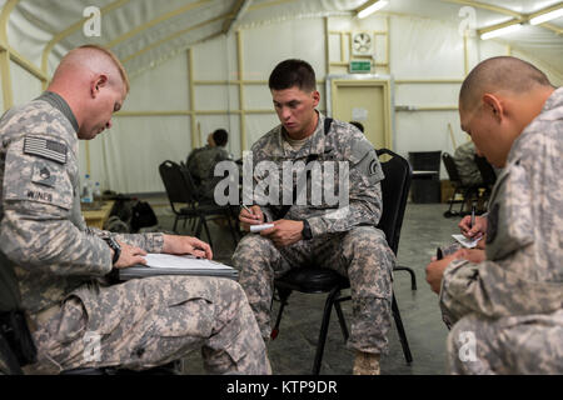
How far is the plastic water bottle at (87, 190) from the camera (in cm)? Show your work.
Edge pixels: (87, 173), (87, 203)
True size: about 26.7 cm
Size in pixels = 203 - 173 = 30 px
Focal length: about 510 px
Distance = focal length * true size / size in pixels = 510 * 26.7 / 30 = 453.9 cm
